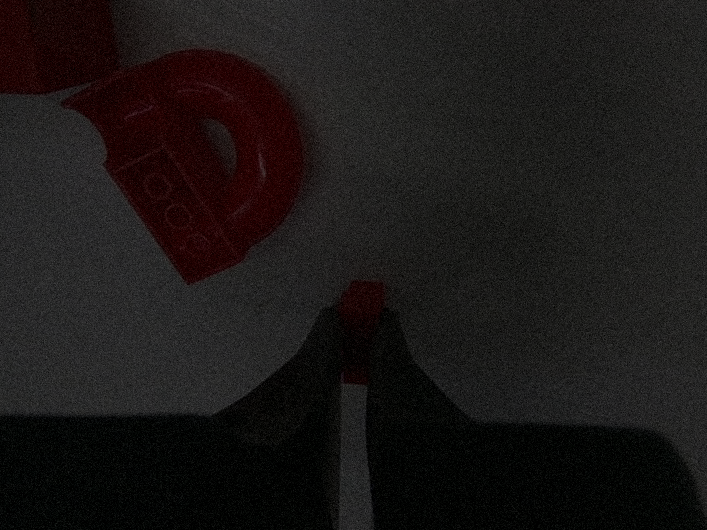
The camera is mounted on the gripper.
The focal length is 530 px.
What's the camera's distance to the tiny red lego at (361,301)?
13.9 centimetres
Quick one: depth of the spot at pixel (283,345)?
15.9 centimetres
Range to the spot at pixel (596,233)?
13.7 centimetres
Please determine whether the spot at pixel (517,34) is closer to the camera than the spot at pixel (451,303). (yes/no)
yes
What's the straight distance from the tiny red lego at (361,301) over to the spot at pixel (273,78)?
5.9 centimetres
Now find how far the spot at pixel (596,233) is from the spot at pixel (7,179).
15.5 centimetres
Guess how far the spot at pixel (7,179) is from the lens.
13.9 centimetres
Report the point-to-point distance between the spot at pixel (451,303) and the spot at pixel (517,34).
7.2 centimetres
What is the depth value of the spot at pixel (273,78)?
12.4 centimetres
